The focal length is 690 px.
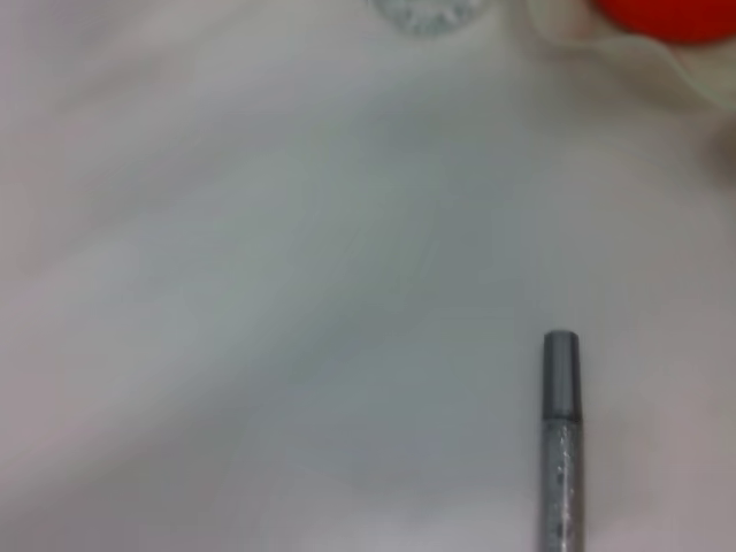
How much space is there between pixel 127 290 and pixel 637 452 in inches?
8.50

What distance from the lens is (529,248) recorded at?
28.2cm

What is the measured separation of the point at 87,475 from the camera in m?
0.271

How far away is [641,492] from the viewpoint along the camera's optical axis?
0.237 meters

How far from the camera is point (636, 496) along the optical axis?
9.31 inches

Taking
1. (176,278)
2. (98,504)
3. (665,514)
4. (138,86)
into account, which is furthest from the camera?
(138,86)

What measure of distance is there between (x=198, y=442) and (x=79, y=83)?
0.211 meters

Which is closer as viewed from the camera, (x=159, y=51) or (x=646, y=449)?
(x=646, y=449)

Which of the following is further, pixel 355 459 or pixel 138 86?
pixel 138 86

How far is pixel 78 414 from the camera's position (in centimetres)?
28.3

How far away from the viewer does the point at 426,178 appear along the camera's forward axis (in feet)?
1.001

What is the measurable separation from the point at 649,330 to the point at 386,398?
10.1 cm

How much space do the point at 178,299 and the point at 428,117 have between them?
13.8 cm

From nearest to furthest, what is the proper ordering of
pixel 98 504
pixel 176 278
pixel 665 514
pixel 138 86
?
1. pixel 665 514
2. pixel 98 504
3. pixel 176 278
4. pixel 138 86

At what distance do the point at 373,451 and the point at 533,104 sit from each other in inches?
6.62

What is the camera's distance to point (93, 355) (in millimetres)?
294

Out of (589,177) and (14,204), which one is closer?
(589,177)

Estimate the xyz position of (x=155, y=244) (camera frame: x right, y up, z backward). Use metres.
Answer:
(-0.099, 0.015, -0.314)

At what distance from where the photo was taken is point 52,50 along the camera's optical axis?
38.4cm

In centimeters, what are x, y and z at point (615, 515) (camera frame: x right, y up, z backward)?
(8.0, -8.0, -23.5)

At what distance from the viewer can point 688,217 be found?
276 millimetres

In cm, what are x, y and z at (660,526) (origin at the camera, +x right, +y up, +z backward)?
(9.4, -8.2, -23.1)

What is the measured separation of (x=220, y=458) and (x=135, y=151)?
6.35 inches
